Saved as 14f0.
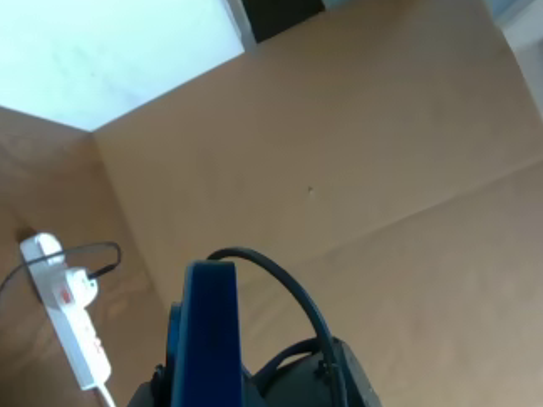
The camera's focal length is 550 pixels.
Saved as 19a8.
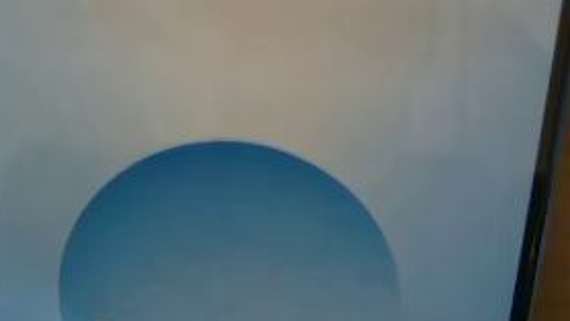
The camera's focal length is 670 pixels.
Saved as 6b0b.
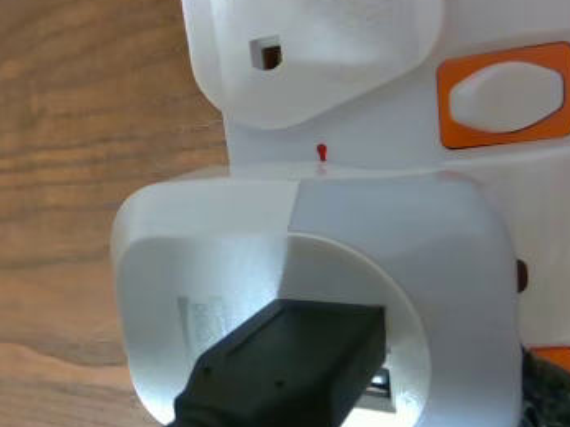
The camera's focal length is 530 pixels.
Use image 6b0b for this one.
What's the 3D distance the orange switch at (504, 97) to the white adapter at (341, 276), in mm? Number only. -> 45
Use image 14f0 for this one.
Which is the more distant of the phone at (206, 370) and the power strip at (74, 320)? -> power strip
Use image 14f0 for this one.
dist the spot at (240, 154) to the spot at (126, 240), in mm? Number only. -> 281
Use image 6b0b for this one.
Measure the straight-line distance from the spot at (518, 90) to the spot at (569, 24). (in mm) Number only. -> 13
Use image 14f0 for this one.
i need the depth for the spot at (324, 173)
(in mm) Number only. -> 1051
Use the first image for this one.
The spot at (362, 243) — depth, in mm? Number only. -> 1044
